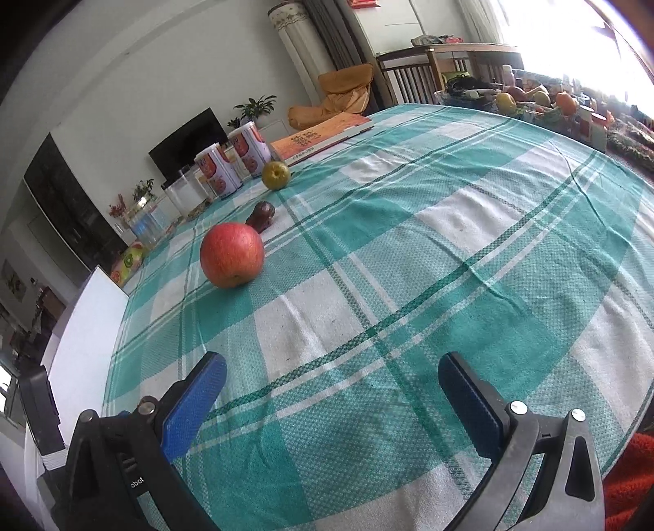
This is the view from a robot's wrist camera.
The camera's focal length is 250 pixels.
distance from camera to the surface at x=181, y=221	0.541 meters.
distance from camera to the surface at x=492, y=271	0.149 meters.
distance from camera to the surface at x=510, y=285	0.136 meters.
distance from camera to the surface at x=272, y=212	0.296 meters.
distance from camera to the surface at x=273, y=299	0.217 meters.
